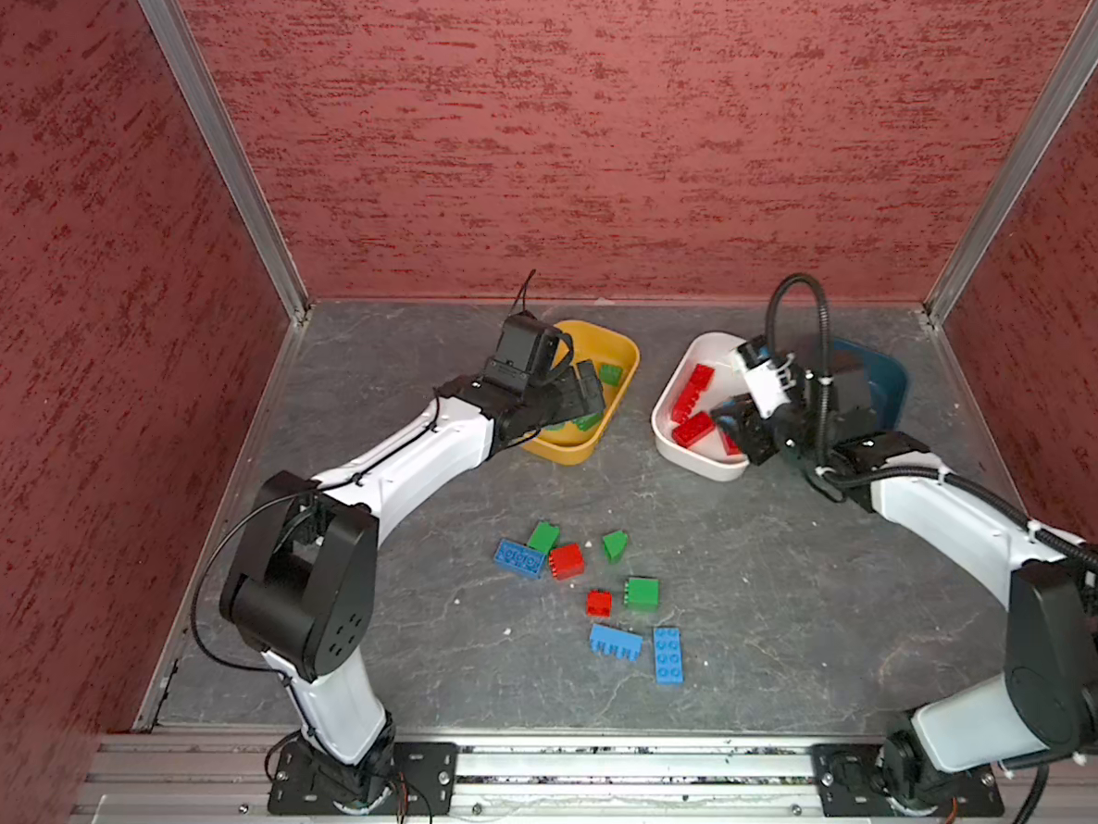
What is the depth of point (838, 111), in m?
0.968
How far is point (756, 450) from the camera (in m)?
0.810
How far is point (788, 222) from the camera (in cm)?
112.2
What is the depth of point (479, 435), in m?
0.630
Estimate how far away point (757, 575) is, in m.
0.918
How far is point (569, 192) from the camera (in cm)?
107.8
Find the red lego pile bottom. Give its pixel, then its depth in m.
(567, 562), 0.918 m
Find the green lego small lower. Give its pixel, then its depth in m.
(615, 545), 0.916 m
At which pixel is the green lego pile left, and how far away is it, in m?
(542, 535), 0.922 m
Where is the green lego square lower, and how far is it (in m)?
(641, 593), 0.877 m
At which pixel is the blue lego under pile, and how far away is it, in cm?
(526, 563), 91.0 cm
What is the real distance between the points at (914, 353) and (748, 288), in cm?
31.0
